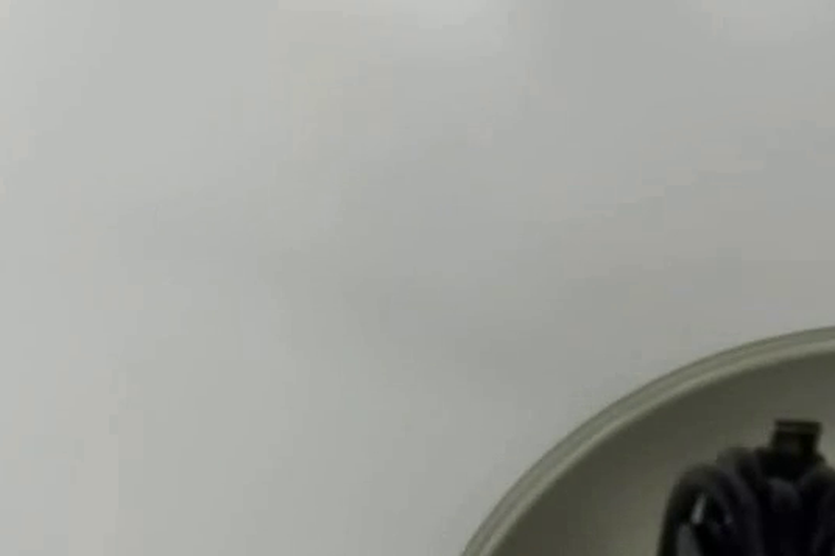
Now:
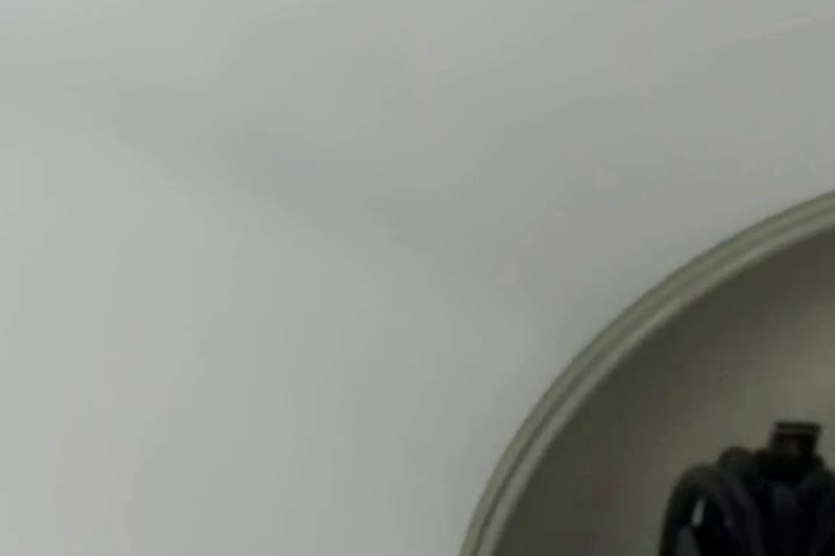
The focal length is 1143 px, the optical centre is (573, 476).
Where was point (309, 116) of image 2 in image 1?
[298, 282]
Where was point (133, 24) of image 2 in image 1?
[157, 214]
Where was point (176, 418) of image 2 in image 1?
[188, 533]
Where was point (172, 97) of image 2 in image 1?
[187, 270]
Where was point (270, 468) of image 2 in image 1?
out of view
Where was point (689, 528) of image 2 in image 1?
on the gripper
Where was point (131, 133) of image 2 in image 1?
[154, 299]
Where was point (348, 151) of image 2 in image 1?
[330, 310]
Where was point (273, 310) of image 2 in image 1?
[269, 441]
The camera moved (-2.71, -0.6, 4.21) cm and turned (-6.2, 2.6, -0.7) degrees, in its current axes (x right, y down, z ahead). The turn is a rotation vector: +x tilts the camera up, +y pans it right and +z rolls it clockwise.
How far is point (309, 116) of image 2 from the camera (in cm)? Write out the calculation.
In image 1: (298, 282)
Lens distortion: small
With the camera's turn undone = (298, 282) rotated by (6.2, -2.6, 0.7) degrees = (238, 145)
Disparity in x = 238 - 309 = -71 px
Pixels from centre = 238 - 573 = -335 px
Depth = (focal length * move right - pixels from centre * move ahead) / disparity = (1143 * (-2.71) - (-335) * 4.21) / (-71) = (-3097.53 - (-1410.35)) / (-71) = -1687.18 / (-71) = 23.8 cm
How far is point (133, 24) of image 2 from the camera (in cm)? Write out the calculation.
In image 1: (157, 214)
Lens distortion: small
With the camera's turn undone = (157, 214) rotated by (6.2, -2.6, 0.7) degrees = (87, 68)
Disparity in x = 87 - 133 = -46 px
Pixels from centre = 87 - 573 = -486 px
Depth = (focal length * move right - pixels from centre * move ahead) / disparity = (1143 * (-2.71) - (-486) * 4.21) / (-46) = (-3097.53 - (-2046.06)) / (-46) = -1051.47 / (-46) = 22.9 cm
